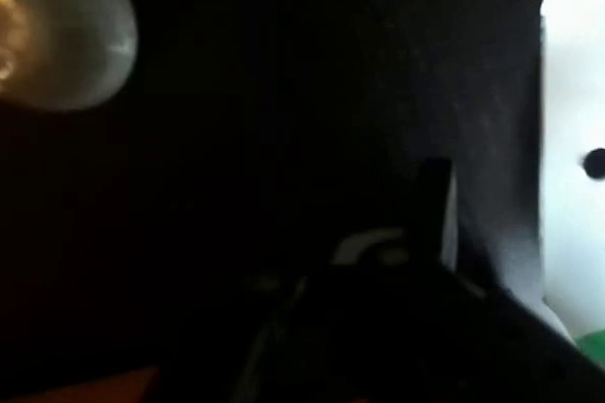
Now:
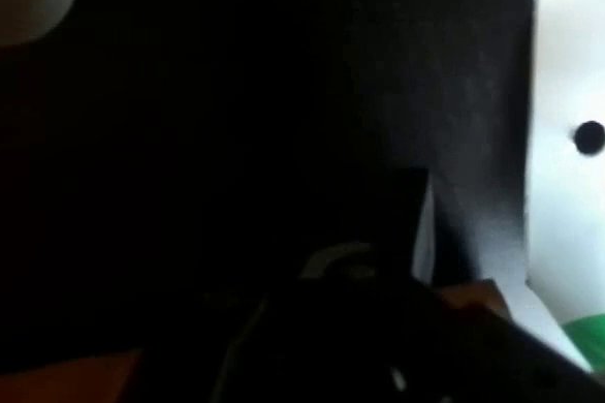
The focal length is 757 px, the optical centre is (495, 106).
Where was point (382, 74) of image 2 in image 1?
[405, 113]
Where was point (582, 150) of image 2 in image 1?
[592, 175]
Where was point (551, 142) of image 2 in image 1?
[562, 169]
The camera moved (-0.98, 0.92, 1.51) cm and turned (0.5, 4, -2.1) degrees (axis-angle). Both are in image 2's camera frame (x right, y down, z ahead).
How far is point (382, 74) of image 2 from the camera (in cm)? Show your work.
Same point in image 1: (405, 113)
Lens distortion: small
With the camera's turn undone = (405, 113) rotated by (-0.5, -4, 2.1) degrees = (351, 115)
Parallax in y = 115 - 74 = 41 px
Pixels from centre = 115 - 106 = 9 px
Depth = (focal length * move down - pixels from centre * move ahead) / parallax = (757 * 0.92 - 9 * 1.51) / 41 = (696.44 - 13.59) / 41 = 682.85 / 41 = 16.7 cm
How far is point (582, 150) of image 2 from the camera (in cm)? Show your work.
Same point in image 1: (592, 175)
Lens distortion: small
With the camera's turn undone = (592, 175) rotated by (-0.5, -4, 2.1) degrees = (536, 184)
Parallax in x = 536 - 582 = -46 px
Pixels from centre = 536 - 495 = 41 px
Depth = (focal length * move right - pixels from centre * move ahead) / parallax = (757 * (-0.98) - 41 * 1.51) / (-46) = (-741.86 - 61.91) / (-46) = -803.77 / (-46) = 17.5 cm
